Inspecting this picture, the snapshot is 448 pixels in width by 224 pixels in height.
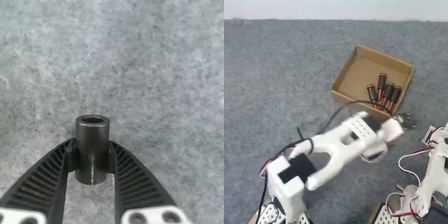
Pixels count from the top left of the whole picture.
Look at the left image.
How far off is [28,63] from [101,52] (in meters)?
0.05

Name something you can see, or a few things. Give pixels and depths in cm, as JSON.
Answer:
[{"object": "sleeve", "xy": [92, 161], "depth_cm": 11.8}]

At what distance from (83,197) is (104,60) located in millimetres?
93

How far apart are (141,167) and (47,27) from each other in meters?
0.11

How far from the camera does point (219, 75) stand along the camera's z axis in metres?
0.14

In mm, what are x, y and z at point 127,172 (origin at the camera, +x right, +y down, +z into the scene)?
(7, 29, 99)

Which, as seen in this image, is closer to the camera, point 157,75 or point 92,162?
point 92,162

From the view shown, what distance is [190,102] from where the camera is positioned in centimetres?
14.2

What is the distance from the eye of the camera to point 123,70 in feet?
0.47

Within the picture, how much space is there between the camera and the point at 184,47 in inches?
5.63

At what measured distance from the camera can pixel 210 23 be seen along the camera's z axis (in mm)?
143

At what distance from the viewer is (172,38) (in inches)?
5.64

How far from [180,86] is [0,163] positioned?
0.433 feet

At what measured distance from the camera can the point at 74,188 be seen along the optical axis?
0.14 metres

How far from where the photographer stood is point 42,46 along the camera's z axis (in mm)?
143

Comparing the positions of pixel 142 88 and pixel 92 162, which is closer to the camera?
pixel 92 162

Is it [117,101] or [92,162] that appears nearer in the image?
[92,162]

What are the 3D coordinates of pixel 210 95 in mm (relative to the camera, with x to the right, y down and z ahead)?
(65, -11, 142)
